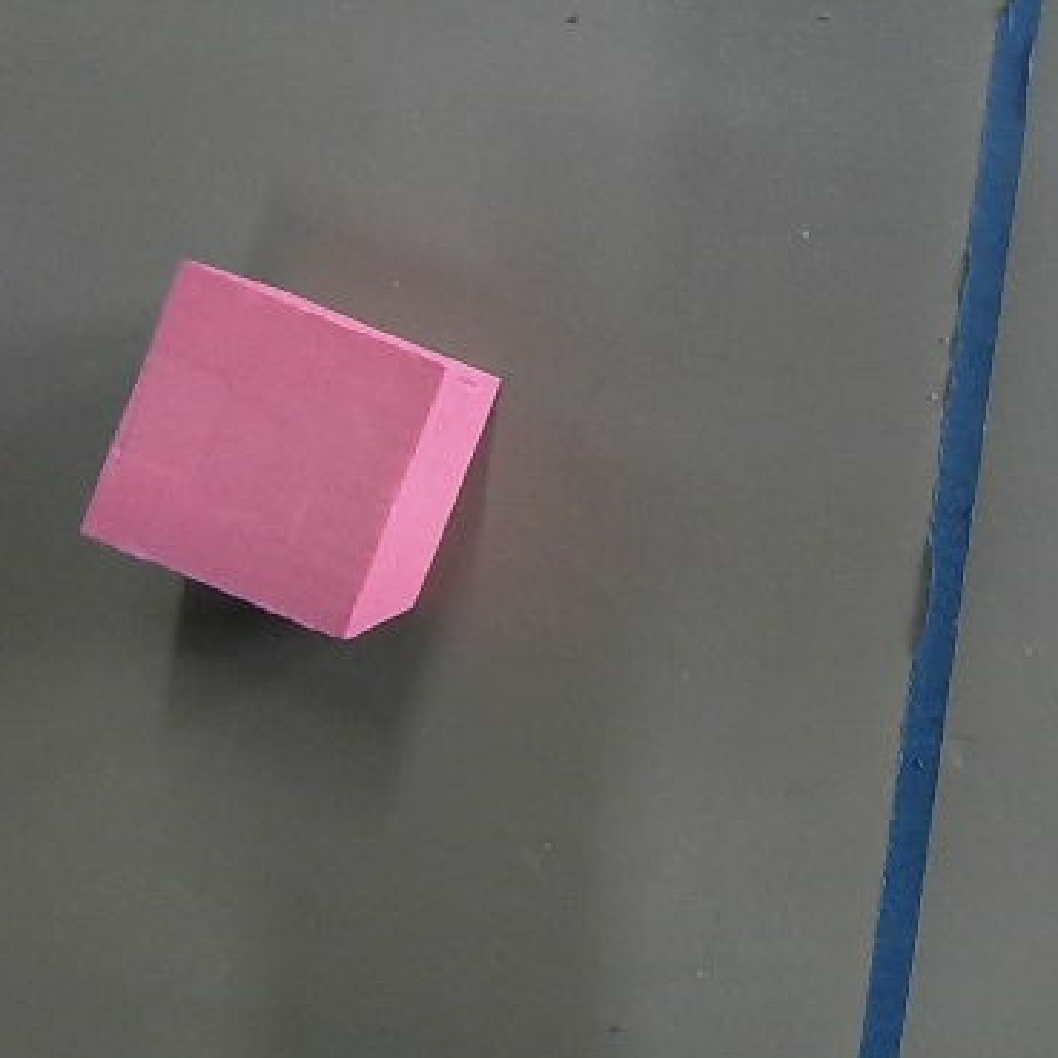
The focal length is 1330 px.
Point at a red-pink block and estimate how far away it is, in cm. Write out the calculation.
Location: (288, 448)
Edges: (234, 594), (345, 317)
Apparent size = √((345 − 234)² + (594 − 317)²) = 298 px
Physical size ≈ 6.2 cm
Depth = focal length × physical size ÷ apparent size = 1330 × 6.2 ÷ 298 = 27.7 cm
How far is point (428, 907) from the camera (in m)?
0.34
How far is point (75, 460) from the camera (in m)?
0.34
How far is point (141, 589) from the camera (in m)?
0.34
